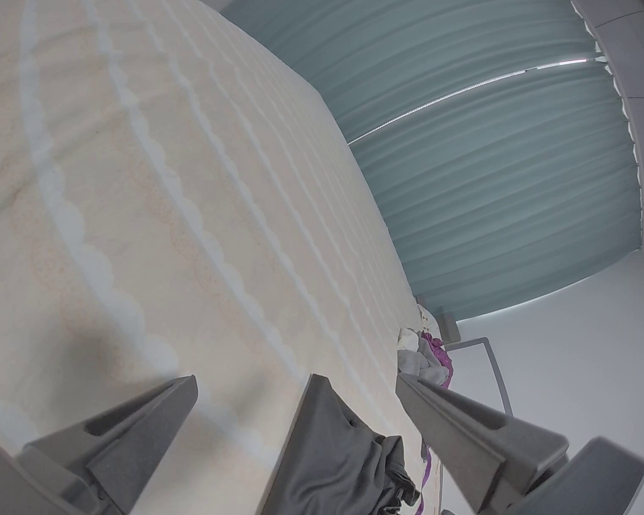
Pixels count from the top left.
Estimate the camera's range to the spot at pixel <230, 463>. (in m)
0.093 metres

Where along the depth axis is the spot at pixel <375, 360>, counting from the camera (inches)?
14.7 inches

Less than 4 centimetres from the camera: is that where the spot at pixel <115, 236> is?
no

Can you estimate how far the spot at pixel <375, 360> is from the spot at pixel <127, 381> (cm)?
38.1 centimetres

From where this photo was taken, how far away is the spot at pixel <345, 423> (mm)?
200 millimetres

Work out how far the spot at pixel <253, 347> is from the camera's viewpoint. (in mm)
151 millimetres

